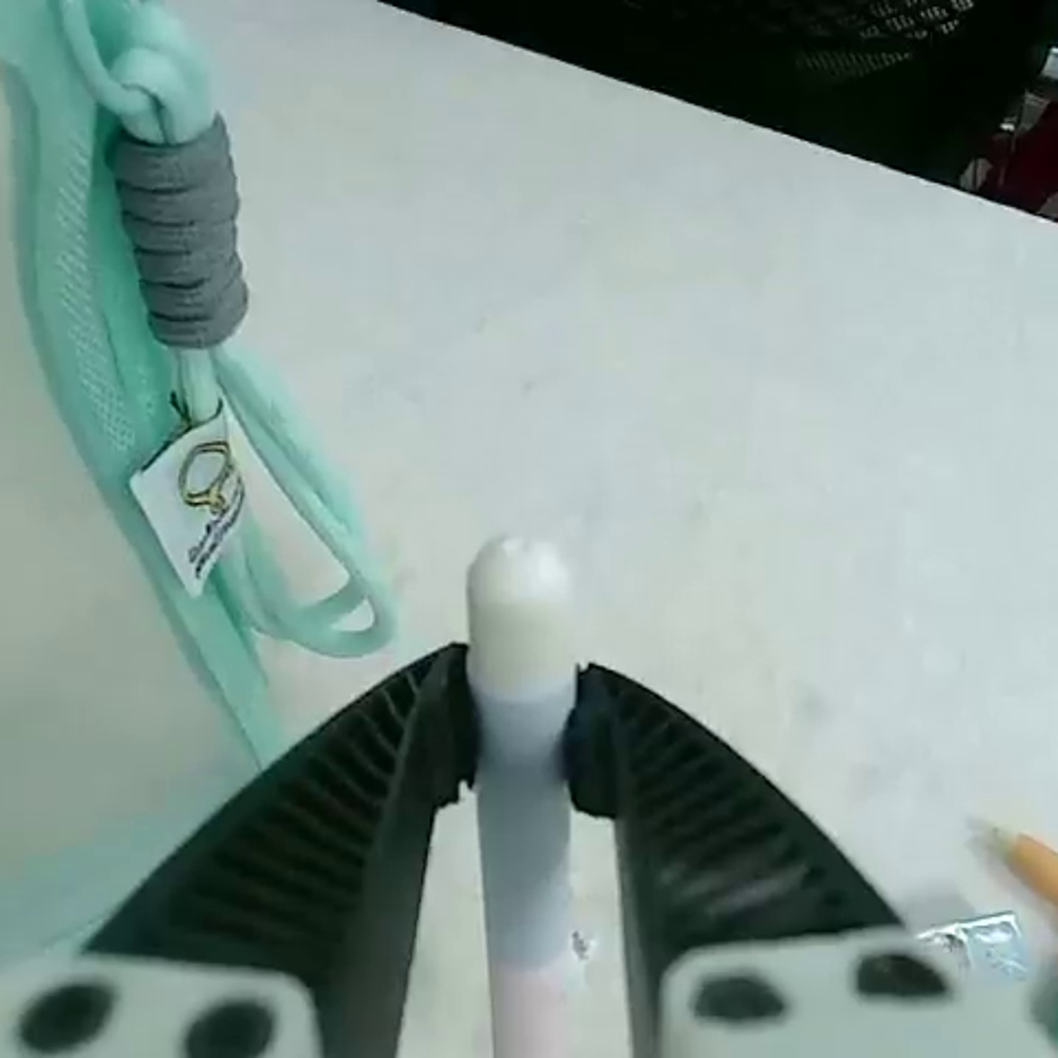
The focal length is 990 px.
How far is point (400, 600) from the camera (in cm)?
28.4
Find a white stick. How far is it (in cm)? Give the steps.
Position in the image: (521, 666)
Edges: (477, 799), (567, 799)
Size in pixels = 567 - 477 = 90 px
Actual size ~ 1.2 cm
Distance from the camera = focal length * actual size / size in pixels = 990 * 1.2 / 90 = 13.2 cm
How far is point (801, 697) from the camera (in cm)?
29.0
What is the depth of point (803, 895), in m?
0.087
